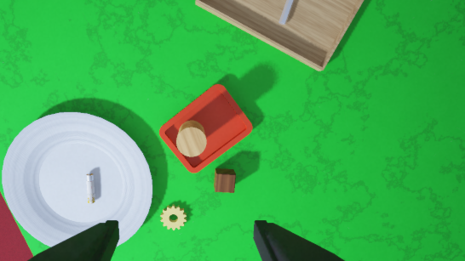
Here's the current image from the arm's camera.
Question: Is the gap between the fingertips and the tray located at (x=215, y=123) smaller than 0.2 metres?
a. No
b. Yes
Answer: a

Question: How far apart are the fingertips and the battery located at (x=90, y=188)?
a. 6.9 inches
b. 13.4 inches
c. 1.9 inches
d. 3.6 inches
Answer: b

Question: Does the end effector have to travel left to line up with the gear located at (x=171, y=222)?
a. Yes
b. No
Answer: a

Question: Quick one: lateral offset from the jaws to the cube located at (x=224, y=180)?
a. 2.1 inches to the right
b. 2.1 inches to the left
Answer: a

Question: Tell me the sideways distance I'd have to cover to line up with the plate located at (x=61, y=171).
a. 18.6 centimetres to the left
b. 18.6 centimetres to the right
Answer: a

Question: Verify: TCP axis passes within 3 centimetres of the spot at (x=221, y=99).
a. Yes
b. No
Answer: b

